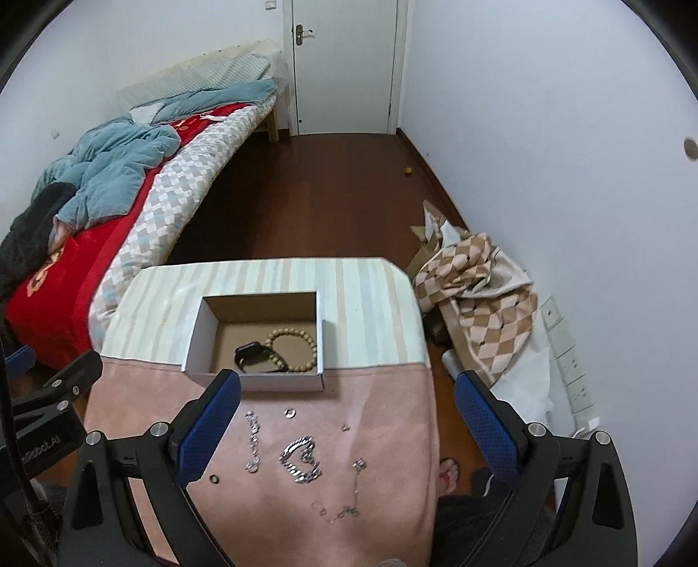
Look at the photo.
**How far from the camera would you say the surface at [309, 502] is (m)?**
0.257

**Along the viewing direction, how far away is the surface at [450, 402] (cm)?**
75.8

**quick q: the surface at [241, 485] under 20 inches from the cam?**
Yes.

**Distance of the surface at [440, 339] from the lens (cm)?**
84.0

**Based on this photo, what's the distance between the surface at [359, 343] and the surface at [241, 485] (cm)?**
26.7

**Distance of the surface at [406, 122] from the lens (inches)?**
71.7

